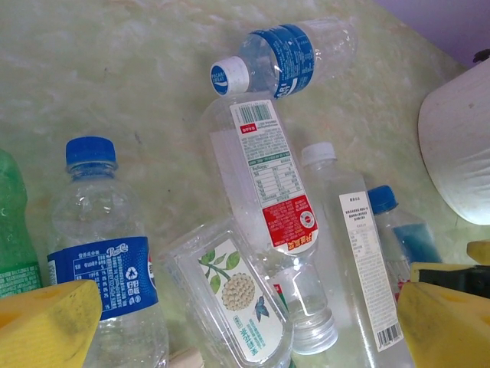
If the two objects were actually the same size, which would look smaller in the image, the red label near (289, 218) or the blue-labelled bottle near (406, 235)?
The blue-labelled bottle
If the gripper traveled in a straight line from the camera to each object, which trip would be shorter, the blue-labelled bottle near (406, 235) or the red-and-white label near (285, 203)?
The red-and-white label
To get the green bottle near (19, 266) sliding toward the red label near (289, 218), which side of it do I hit, right or left, camera view?
Left
If a sonar at the camera pinged, whose echo would come back last, the red-and-white label near (285, 203) or the green bottle near (19, 266)?
The red-and-white label
Want the blue-labelled bottle near (406, 235) closer to the image centre? Push it from which side, right or left?
Right
Knock the red label near (289, 218) into the green bottle near (19, 266): which way does the green bottle near (19, 266) go on camera, left or right?
Left
